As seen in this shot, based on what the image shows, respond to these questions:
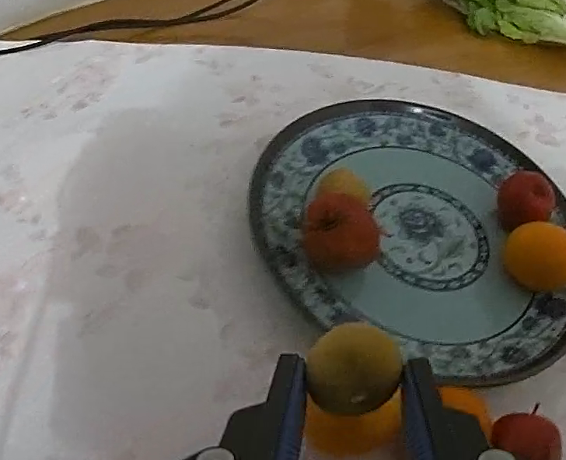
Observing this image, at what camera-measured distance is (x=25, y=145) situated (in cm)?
24.5

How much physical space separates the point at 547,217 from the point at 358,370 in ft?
0.534

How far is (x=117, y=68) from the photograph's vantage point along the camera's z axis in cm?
30.6

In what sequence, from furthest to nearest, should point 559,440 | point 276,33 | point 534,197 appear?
point 276,33
point 534,197
point 559,440

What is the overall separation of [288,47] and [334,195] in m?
0.203

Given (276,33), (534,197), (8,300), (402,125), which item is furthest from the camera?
(276,33)

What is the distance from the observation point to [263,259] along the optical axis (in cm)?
18.7

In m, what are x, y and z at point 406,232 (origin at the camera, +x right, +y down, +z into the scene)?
(0.059, 0.001, 0.224)

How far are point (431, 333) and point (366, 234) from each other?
5.0 cm

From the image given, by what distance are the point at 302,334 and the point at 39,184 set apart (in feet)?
0.515

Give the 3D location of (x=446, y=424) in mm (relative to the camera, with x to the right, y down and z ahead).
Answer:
(32, 39, 86)

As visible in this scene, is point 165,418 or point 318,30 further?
point 318,30

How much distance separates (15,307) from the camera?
0.596 feet

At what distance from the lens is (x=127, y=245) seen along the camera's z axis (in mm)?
209

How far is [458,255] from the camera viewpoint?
219 millimetres

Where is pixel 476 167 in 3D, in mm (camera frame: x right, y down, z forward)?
(112, -37, 260)

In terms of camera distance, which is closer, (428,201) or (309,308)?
(309,308)

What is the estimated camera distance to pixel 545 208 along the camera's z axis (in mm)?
212

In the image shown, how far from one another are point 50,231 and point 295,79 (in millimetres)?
189

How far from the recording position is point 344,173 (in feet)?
0.706

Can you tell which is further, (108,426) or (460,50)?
(460,50)

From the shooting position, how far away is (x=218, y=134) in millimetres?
265

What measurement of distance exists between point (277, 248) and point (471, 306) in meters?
0.090
